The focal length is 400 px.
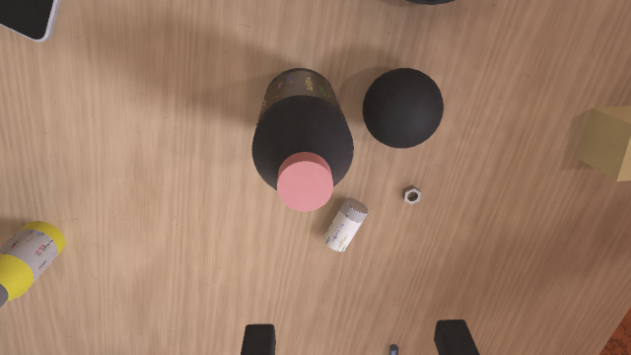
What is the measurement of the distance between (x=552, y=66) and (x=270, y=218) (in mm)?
303

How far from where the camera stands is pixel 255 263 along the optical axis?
437mm

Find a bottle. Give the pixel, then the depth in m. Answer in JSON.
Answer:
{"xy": [302, 139], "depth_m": 0.227}

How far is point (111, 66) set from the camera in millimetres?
341

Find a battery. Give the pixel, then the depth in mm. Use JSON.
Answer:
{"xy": [345, 224], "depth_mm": 391}

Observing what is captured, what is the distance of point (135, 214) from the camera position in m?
0.403

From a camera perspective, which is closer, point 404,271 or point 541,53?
point 541,53

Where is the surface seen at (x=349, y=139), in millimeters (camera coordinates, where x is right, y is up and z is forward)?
(22, 24, 252)

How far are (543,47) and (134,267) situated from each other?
45.8cm

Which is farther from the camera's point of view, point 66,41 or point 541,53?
point 541,53

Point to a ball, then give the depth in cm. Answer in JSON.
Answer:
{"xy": [402, 107], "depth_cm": 30.3}

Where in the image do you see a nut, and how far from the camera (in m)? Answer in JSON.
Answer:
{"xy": [412, 198], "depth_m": 0.407}

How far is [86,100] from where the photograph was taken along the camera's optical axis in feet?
1.154

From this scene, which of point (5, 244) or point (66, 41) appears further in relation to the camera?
point (5, 244)

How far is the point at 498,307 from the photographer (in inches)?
18.99

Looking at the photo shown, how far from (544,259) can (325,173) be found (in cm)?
36.9

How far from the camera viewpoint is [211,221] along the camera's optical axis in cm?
41.1

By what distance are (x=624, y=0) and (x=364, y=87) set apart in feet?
0.759

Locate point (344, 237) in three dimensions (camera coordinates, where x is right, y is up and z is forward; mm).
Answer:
(29, -60, 396)

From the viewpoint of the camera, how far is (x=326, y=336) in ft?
1.604

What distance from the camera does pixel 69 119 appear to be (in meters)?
0.358
